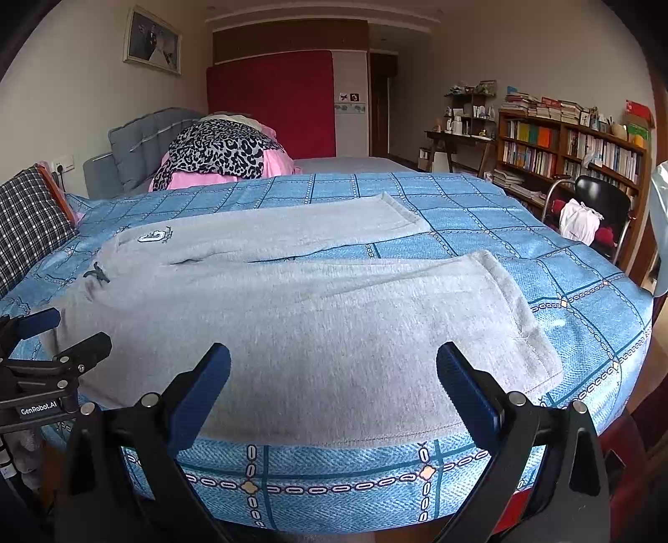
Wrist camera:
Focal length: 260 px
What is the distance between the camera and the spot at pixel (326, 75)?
From where the picture was taken, the spot at pixel (326, 75) is about 284 centimetres away.

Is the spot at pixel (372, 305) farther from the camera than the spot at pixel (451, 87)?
No

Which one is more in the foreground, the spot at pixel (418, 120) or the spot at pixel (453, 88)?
Comparing the spot at pixel (418, 120) with the spot at pixel (453, 88), the nearer to the camera is the spot at pixel (453, 88).

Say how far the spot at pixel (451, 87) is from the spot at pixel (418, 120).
The actual distance between the spot at pixel (451, 87) and the spot at pixel (418, 120) is close to 105 centimetres.

